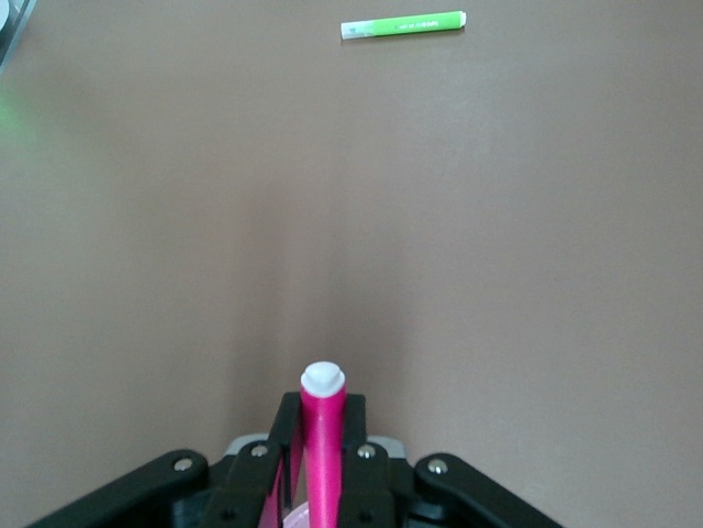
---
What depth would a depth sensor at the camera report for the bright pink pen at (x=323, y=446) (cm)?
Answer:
14.1cm
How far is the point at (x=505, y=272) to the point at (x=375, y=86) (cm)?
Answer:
23.1cm
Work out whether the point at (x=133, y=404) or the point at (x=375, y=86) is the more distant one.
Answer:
the point at (x=375, y=86)
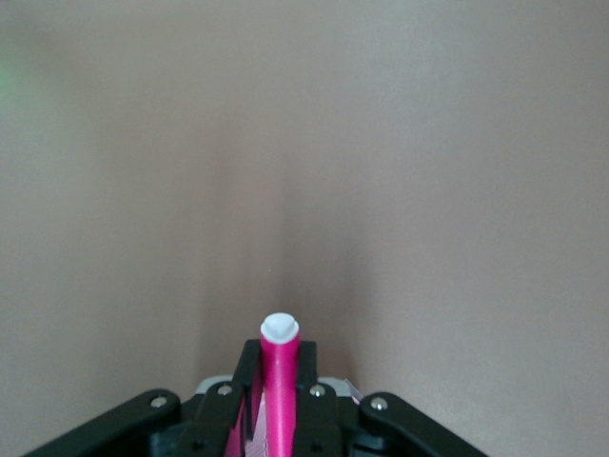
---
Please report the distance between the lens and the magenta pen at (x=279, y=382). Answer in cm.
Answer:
13.9cm
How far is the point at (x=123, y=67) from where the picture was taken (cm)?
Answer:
41.2cm
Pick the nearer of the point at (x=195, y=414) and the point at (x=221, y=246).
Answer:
the point at (x=195, y=414)
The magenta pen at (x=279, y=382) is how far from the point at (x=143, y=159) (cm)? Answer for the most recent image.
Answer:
30.3cm
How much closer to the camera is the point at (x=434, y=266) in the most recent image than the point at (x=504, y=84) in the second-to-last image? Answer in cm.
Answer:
12.5cm
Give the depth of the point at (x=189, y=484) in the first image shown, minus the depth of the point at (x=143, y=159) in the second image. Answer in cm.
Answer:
-26.2cm
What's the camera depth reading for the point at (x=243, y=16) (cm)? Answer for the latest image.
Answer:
40.8cm
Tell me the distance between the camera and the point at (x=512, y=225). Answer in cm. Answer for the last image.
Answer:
28.9cm
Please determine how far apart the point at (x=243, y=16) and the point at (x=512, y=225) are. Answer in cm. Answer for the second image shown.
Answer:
35.1cm
